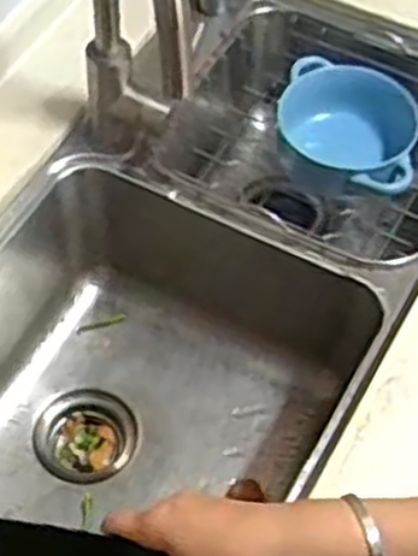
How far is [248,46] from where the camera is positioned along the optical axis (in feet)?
3.590

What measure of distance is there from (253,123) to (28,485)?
51.0cm

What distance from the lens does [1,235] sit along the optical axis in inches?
35.04

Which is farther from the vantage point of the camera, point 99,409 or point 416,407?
point 99,409

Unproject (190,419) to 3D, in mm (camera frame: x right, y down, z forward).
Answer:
(-19, 155, 988)

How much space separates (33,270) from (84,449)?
20.9cm

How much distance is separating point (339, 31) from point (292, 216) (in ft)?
0.689

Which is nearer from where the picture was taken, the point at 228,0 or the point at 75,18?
the point at 75,18

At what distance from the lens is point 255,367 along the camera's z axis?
1.009 metres

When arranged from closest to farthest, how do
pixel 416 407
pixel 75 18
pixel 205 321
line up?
pixel 416 407 → pixel 75 18 → pixel 205 321

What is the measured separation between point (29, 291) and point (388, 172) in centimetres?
40.2

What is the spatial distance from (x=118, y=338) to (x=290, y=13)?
41.6 centimetres

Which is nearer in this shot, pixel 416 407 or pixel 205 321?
pixel 416 407

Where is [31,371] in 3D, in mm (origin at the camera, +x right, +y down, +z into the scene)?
(-199, 105, 1009)

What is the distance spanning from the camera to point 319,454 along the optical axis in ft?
2.495

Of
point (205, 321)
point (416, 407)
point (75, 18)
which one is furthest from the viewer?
point (205, 321)

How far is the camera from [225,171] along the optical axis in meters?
1.068

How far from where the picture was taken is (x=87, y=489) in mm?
938

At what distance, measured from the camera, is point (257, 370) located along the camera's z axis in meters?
1.007

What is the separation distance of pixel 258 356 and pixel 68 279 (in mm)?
235

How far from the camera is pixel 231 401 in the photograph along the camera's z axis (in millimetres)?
997

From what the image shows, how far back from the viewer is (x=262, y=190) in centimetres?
107.9

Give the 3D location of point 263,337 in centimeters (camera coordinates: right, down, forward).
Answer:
(5.9, 6.6, 100.7)
